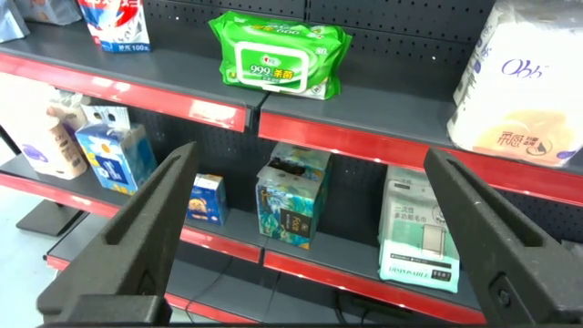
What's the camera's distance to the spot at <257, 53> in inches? 17.5
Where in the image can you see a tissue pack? <524, 86>
